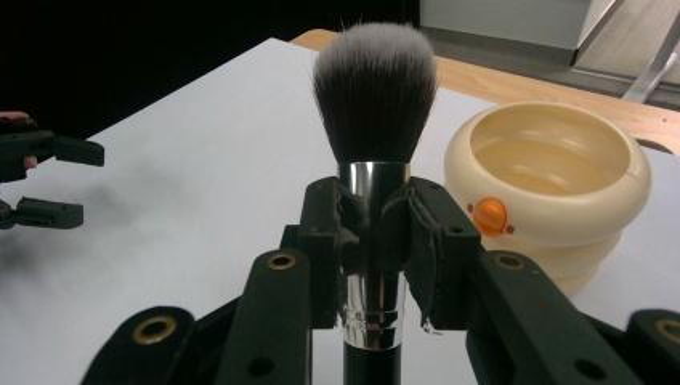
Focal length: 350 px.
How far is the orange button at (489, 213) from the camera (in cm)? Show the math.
Real span ~ 2.0 cm
Opposite edges: (489, 198), (489, 235)
Apparent span = 235 - 198 = 37 px
Distance from the camera = focal length * real span / apparent span = 350 * 2.0 / 37 = 18.9 cm
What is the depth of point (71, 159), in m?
0.329
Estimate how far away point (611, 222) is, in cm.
16.6
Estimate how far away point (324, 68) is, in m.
0.090
